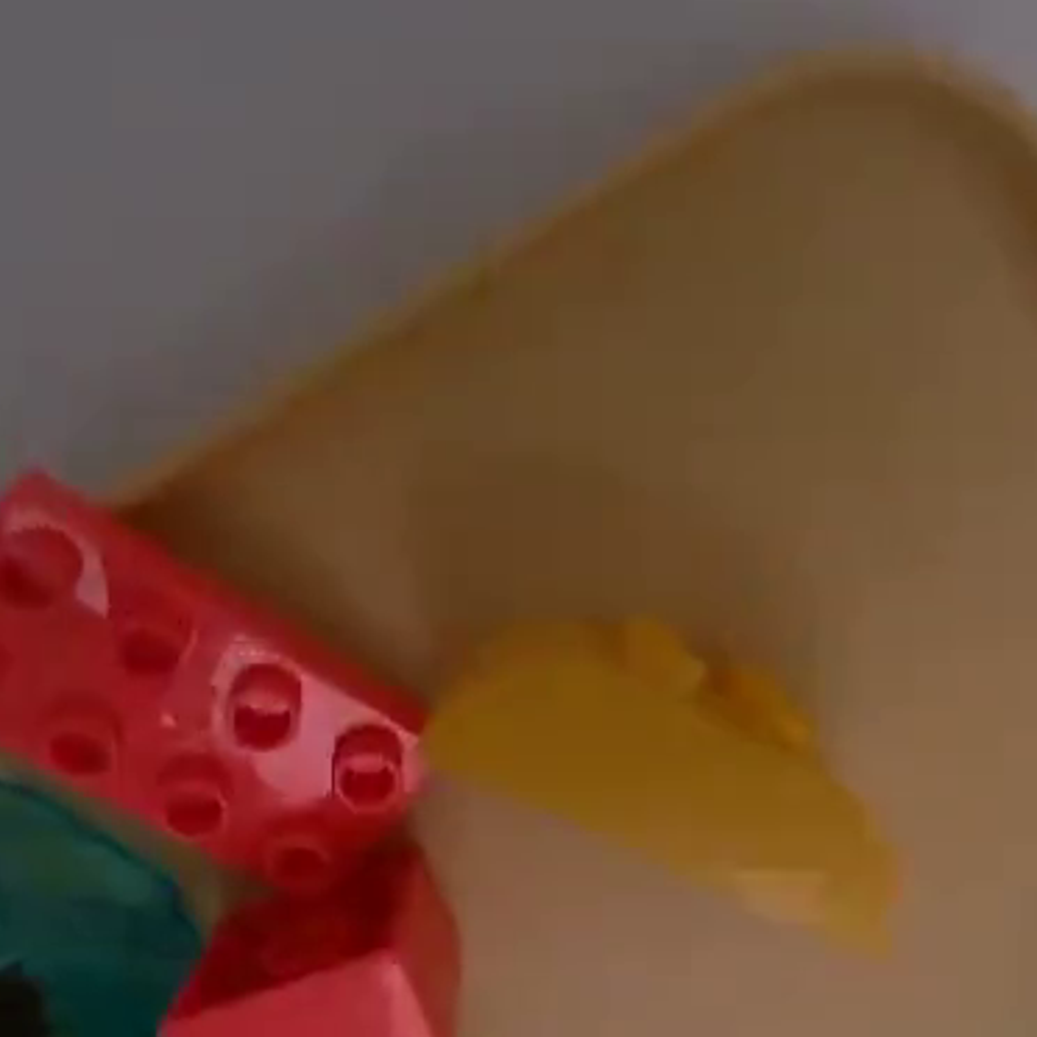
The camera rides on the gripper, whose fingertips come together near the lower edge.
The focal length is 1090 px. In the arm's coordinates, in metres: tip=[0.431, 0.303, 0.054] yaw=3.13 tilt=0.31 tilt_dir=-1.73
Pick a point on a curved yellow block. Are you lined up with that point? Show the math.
Curved yellow block: pixel (656, 765)
Going straight down, the gripper lands at: (570, 856)
Error right in the picture ≈ 0.011 m
Error up in the picture ≈ 0.011 m
Picture right, in the arm's axes = (cos(yaw), sin(yaw)) = (cos(3.13), sin(3.13)) = (-1.000, 0.012)
Picture up, in the arm's axes = (-sin(yaw), cos(yaw)) = (-0.012, -1.000)
Move = error right × picture right + error up × picture up = 0.011 × (-1.000, 0.012) + 0.011 × (-0.012, -1.000) = (-0.011, -0.011) m
Target = tip + move = (0.431, 0.303) + (-0.011, -0.011) = (0.420, 0.292) m
Distance to move = √((-0.011)² + (-0.011)²) = 0.016 m
Lined up (within 0.02 m)? 0.016 < 0.02, so yes
